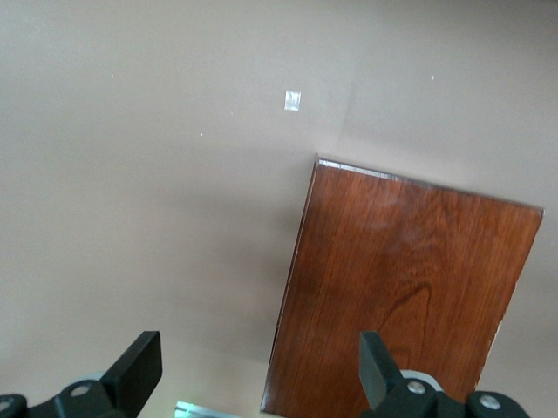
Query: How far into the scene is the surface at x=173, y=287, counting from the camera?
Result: Its depth is about 65 centimeters.
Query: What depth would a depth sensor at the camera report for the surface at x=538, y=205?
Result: It's 57 centimeters away.
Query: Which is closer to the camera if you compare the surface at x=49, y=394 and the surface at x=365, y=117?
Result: the surface at x=365, y=117
